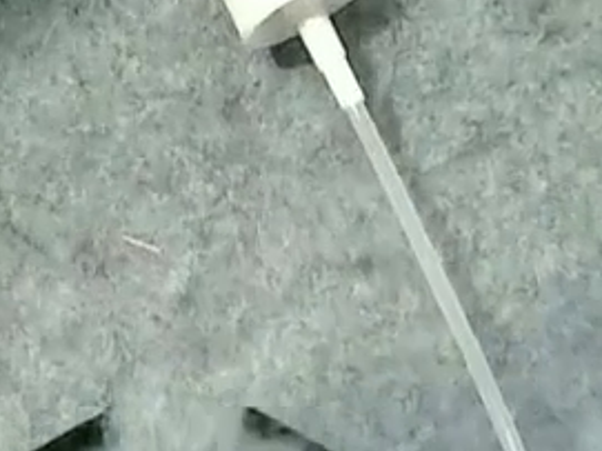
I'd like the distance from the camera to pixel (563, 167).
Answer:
183 millimeters
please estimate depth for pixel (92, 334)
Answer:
186 millimeters
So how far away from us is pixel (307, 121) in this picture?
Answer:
184 millimeters
